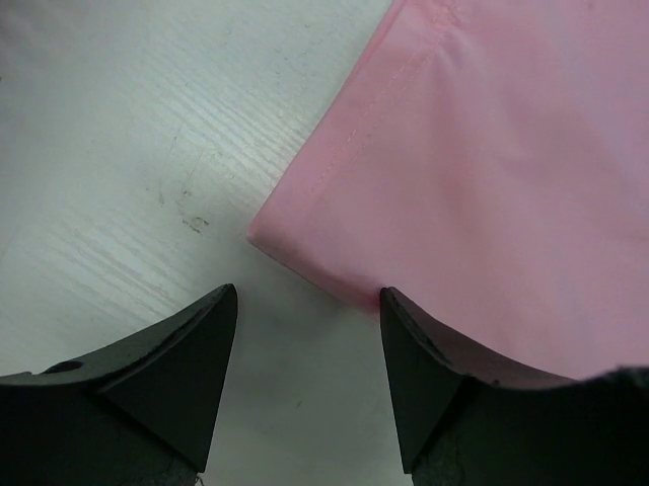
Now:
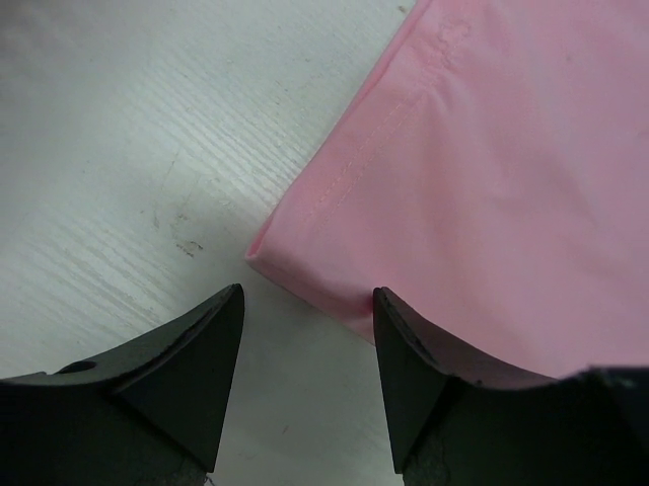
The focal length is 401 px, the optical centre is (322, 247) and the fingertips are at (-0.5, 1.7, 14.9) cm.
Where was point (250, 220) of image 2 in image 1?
[255, 193]
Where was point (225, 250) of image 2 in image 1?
[231, 225]
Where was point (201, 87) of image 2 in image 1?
[199, 60]
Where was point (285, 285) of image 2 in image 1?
[286, 262]
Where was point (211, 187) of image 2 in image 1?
[214, 162]
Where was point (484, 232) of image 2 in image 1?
[500, 197]
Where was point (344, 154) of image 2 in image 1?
[348, 121]
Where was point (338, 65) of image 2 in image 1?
[338, 29]
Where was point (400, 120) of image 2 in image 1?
[405, 83]
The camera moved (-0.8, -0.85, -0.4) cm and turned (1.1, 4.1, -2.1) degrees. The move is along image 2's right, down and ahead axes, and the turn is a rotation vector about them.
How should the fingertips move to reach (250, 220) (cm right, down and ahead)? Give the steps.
Match in image 1: (255, 193)
Lens distortion: small
Corrected for the turn = (255, 193) rotated by (-1.1, -4.1, 2.1) degrees = (227, 197)
Parallax in x = 227 - 250 = -23 px
Pixels from centre = 227 - 322 = -95 px
Depth = (focal length · move right - pixels from centre · move ahead) / parallax = (401 · (-0.8) - (-95) · (-0.4)) / (-23) = (-320.8 - 38) / (-23) = -358.8 / (-23) = 15.6 cm
Right of the camera = (x - centre x) · depth / focal length = (250 - 322) · 15.6 / 401 = -2.8 cm
Down from the camera = (y - centre y) · depth / focal length = (220 - 247) · 15.6 / 401 = -1.1 cm
From the fingertips = (right, down, depth) - fingertips = (-2.8, -1.1, 15.6) - (-0.5, 1.7, 14.9) = (-2.3, -2.8, 0.7) cm
Between the fingers? no
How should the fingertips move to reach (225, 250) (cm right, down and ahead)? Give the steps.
Match in image 1: (231, 225)
Lens distortion: small
Corrected for the turn = (231, 225) rotated by (-1.1, -4.1, 2.1) degrees = (201, 228)
Parallax in x = 201 - 225 = -24 px
Pixels from centre = 201 - 322 = -121 px
Depth = (focal length · move right - pixels from centre · move ahead) / parallax = (401 · (-0.8) - (-121) · (-0.4)) / (-24) = (-320.8 - 48.4) / (-24) = -369.2 / (-24) = 15.4 cm
Right of the camera = (x - centre x) · depth / focal length = (225 - 322) · 15.4 / 401 = -3.7 cm
Down from the camera = (y - centre y) · depth / focal length = (250 - 247) · 15.4 / 401 = 0.1 cm
From the fingertips = (right, down, depth) - fingertips = (-3.7, 0.1, 15.4) - (-0.5, 1.7, 14.9) = (-3.2, -1.6, 0.5) cm
Between the fingers? maybe
